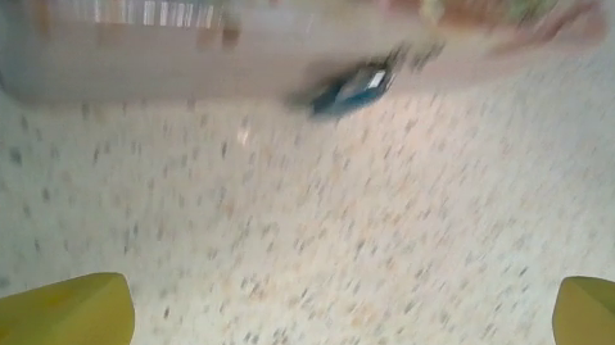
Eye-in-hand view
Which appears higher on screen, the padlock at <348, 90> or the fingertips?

In the frame, the padlock at <348, 90> appears higher than the fingertips.

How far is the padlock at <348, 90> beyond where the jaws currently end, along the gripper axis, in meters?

Close to 0.110 meters.

